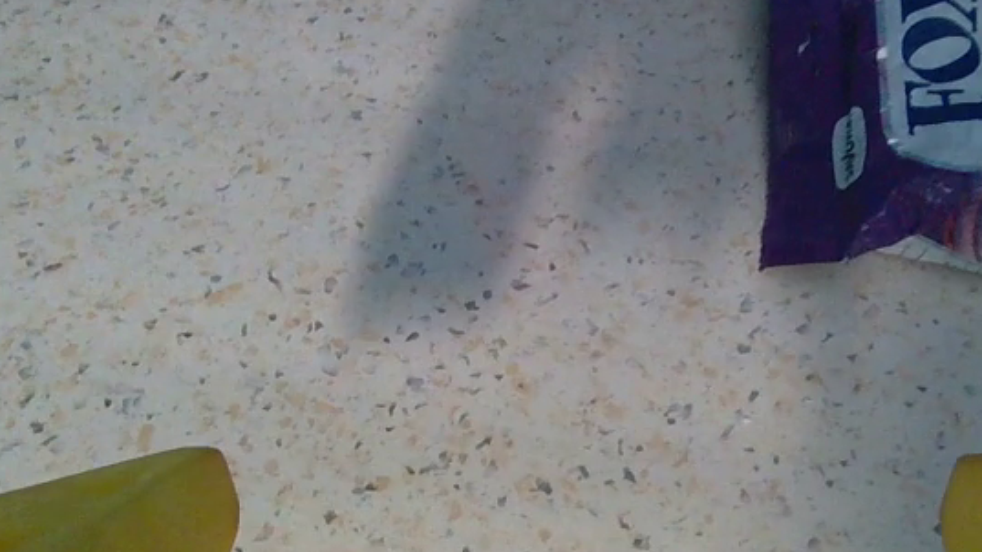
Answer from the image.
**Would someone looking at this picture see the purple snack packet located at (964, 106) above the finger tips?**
Yes.

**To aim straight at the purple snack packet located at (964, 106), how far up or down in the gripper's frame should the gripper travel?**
Up: 2.2 centimeters.

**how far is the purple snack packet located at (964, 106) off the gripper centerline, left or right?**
Right: 9.2 centimeters.

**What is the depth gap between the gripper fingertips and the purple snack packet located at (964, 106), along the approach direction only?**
About 10.2 centimeters.

